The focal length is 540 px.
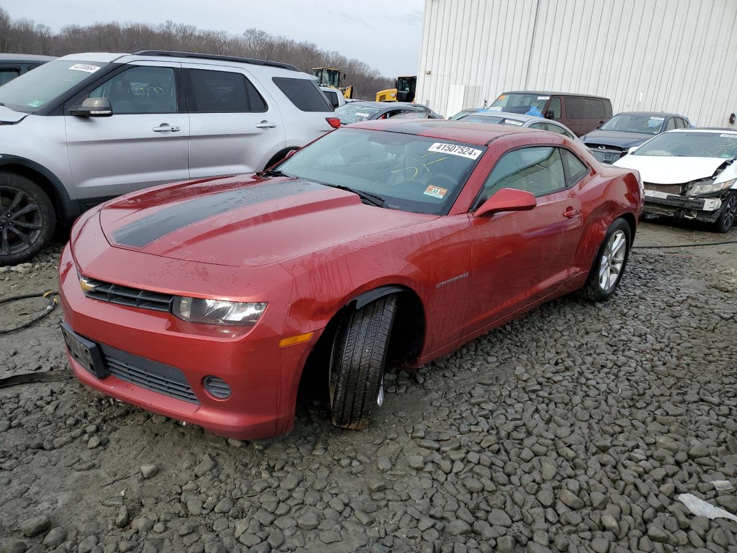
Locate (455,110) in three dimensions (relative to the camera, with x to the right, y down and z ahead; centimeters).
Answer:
(434, -831, 2708)

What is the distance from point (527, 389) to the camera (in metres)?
3.28

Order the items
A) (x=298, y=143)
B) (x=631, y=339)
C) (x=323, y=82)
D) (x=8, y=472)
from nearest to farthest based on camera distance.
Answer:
1. (x=8, y=472)
2. (x=631, y=339)
3. (x=298, y=143)
4. (x=323, y=82)

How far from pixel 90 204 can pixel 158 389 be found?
3.33 metres

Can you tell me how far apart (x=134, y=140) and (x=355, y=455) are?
3993mm

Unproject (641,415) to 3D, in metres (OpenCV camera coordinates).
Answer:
(1.56, 0.79, 3.09)

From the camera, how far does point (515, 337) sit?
157 inches

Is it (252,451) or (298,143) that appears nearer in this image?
(252,451)

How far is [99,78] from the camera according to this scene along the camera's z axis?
5.04 metres

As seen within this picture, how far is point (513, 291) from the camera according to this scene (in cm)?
349

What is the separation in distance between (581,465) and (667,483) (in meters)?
0.38

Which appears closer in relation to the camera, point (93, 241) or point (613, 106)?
point (93, 241)

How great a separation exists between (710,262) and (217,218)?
6078 mm

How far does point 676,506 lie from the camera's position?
94.3 inches

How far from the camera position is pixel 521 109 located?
1392 centimetres

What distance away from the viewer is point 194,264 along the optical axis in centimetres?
228

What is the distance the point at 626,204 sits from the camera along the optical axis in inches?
181

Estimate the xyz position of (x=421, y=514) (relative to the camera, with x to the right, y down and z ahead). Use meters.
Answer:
(0.22, 0.99, 2.26)

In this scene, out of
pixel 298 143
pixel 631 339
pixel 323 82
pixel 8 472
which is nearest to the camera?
pixel 8 472

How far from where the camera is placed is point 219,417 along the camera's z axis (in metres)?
2.24

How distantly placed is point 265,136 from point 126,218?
138 inches

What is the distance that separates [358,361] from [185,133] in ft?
13.1

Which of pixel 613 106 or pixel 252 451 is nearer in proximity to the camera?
pixel 252 451
